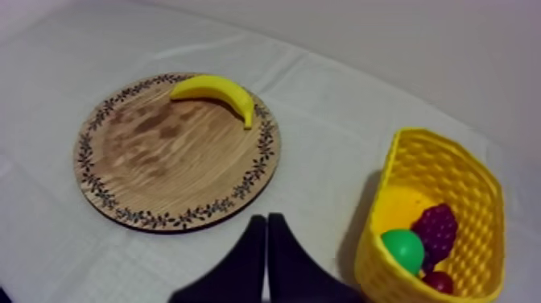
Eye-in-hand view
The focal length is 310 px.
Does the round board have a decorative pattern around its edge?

Yes, a dark leafy pattern runs around its edge.

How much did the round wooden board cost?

Can't tell from the photo.

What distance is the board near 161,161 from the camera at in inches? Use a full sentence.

The board near 161,161 has a depth from the camera of 15.9 inches.

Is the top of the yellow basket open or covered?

Open.

